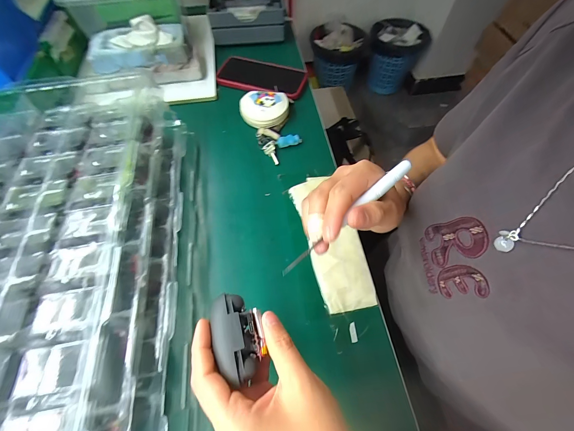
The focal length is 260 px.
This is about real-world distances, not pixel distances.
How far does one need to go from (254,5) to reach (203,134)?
35.9 centimetres

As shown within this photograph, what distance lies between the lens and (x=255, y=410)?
16.2 centimetres

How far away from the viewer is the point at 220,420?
15.7 centimetres

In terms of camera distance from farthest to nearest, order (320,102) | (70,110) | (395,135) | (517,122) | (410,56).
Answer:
(395,135) → (410,56) → (320,102) → (70,110) → (517,122)

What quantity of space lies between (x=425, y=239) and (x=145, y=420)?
0.993 ft

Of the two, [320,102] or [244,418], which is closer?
[244,418]

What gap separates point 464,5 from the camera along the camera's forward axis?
41.63 inches

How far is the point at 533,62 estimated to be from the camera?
20.6 centimetres

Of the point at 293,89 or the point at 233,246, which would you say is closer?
the point at 233,246

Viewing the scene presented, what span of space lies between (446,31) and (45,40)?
140.0 cm

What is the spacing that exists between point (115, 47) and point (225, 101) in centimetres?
20.9

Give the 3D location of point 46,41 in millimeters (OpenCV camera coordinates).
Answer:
(-396, -287, 434)

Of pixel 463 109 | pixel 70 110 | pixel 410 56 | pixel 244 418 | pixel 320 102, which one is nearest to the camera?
pixel 244 418

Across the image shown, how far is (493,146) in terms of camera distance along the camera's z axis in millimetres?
221

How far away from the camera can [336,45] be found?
45.73 inches

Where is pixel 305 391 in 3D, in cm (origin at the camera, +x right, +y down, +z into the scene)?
(1.1, 11.1, 16.7)

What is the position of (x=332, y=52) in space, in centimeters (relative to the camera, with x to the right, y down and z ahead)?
(20.1, -72.8, 117.7)

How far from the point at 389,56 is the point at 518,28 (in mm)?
470

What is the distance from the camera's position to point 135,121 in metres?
0.336

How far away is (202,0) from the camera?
2.082 ft

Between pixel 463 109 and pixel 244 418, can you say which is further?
pixel 463 109

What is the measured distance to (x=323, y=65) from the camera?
1.198 meters

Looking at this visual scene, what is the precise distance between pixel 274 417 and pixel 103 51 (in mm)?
575
